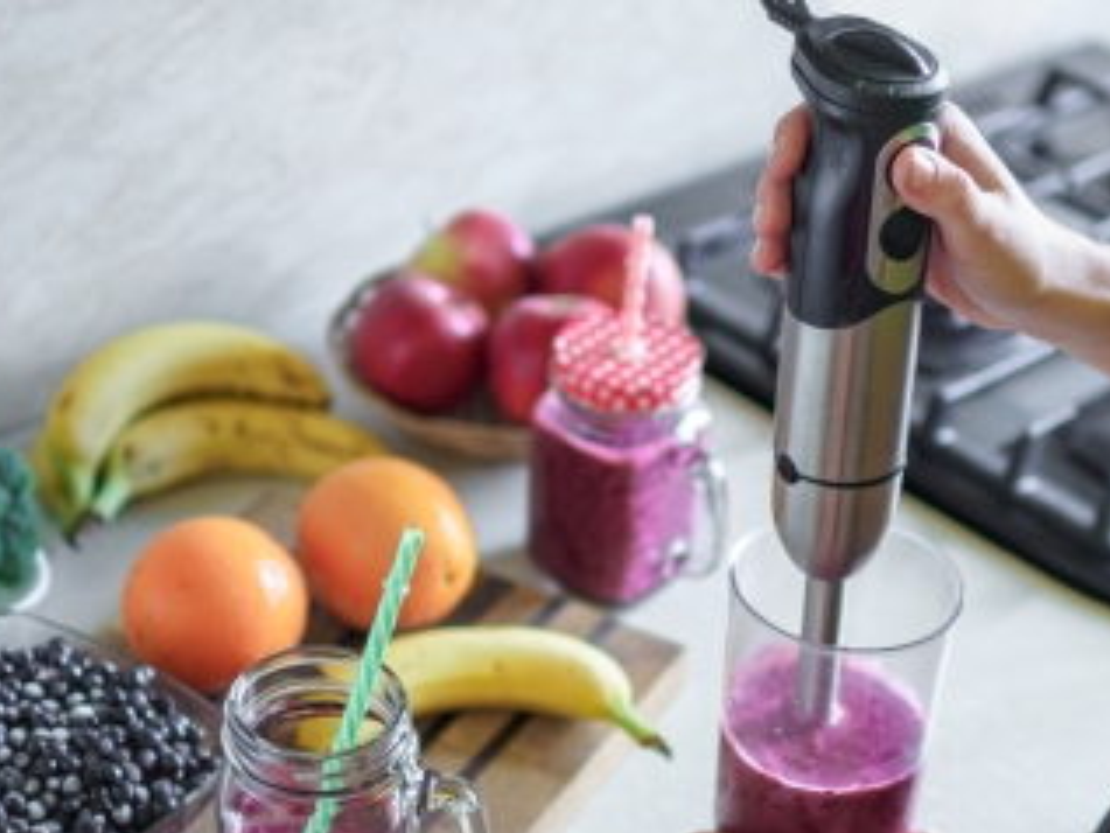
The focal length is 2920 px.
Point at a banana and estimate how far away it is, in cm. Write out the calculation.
Position in the image: (505, 680)
Edges: (341, 677), (632, 684)
Size in the image = √((632 − 341)² + (684 − 677)²) = 291 px
Actual size ≈ 12.8 cm
Distance = focal length × actual size ÷ size in the image = 2920 × 12.8 ÷ 291 = 128.4 cm
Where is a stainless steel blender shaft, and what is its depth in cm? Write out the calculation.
Position in the image: (838, 463)
Edges: (810, 708), (859, 323)
Size in the image = √((859 − 810)² + (708 − 323)²) = 388 px
Actual size ≈ 14.8 cm
Distance = focal length × actual size ÷ size in the image = 2920 × 14.8 ÷ 388 = 111.4 cm
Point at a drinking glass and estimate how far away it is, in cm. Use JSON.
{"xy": [831, 708], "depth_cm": 118.6}
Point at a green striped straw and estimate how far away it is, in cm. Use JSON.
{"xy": [362, 694], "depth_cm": 109.4}
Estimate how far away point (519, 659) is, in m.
1.286
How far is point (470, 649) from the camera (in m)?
1.286
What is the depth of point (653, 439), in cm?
137.6
